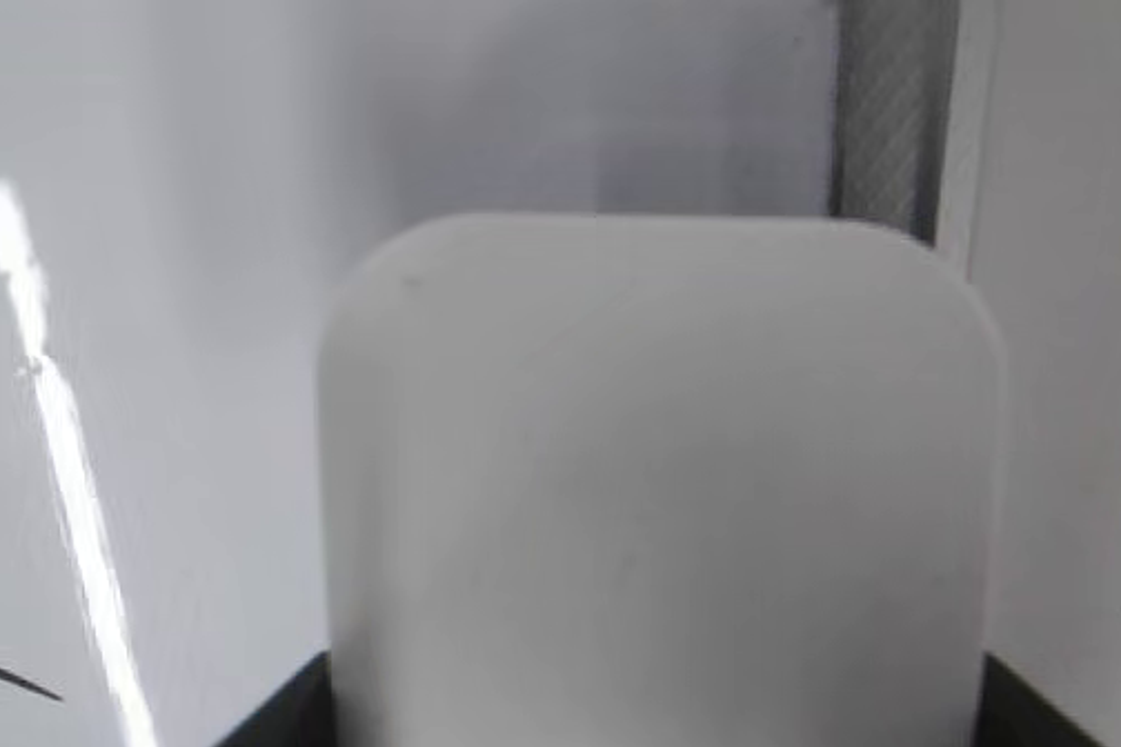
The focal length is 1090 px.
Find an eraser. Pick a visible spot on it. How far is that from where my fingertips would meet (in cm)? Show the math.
Where the fingertips would meet: pixel (646, 721), depth ≈ 12.1 cm
Eraser: pixel (652, 625), depth ≈ 9.7 cm
Ahead = object depth − fingertip depth = 9.7 − 12.1 = -2.4 cm
Right of the fingertips ≈ 0.1 cm
Down from the fingertips ≈ -1.4 cm
Distance = √(ahead² + right² + down²) = √((-2.4)² + 0.1² + (-1.4)²) = 2.8 cm
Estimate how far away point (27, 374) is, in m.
0.158
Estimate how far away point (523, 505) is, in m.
0.095
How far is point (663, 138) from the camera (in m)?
0.139
